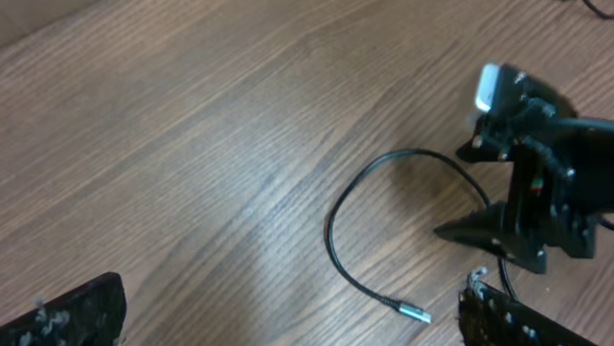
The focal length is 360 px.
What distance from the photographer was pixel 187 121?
1.137 feet

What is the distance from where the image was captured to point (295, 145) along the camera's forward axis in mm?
357

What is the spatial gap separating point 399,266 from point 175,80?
0.950 feet

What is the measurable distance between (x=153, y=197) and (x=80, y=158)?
0.078 m

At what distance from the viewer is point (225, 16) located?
0.379 meters

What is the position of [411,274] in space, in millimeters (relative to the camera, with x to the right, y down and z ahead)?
(101, 98, 344)

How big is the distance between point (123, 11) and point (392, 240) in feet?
1.192

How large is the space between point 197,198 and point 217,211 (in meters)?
0.022

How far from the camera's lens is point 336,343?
12.57 inches

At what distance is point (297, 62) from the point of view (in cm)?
37.8

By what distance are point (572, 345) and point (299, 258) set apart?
279mm

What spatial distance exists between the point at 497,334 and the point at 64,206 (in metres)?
0.350

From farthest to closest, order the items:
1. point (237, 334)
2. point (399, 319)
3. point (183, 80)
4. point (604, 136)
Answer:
point (183, 80) > point (399, 319) > point (237, 334) > point (604, 136)

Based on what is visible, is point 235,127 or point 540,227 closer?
point 540,227

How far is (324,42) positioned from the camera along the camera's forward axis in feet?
1.277

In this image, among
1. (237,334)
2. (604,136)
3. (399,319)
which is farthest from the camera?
(399,319)

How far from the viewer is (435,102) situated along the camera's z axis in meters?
0.391

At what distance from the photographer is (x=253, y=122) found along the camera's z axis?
1.168 feet

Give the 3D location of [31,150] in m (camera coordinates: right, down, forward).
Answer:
(-0.256, -0.021, 0.319)

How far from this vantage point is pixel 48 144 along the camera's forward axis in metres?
0.323

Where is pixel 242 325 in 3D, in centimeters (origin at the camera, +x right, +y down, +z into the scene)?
(-5.7, 13.5, 31.1)

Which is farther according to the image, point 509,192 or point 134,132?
point 134,132

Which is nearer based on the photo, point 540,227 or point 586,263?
point 540,227
